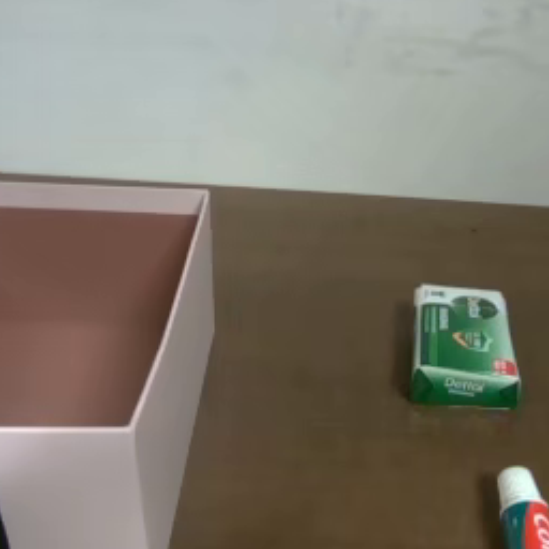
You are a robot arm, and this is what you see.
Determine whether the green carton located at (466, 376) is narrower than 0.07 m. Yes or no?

Yes.

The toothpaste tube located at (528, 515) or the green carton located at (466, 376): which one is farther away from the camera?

green carton

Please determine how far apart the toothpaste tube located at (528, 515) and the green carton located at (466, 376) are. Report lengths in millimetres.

92

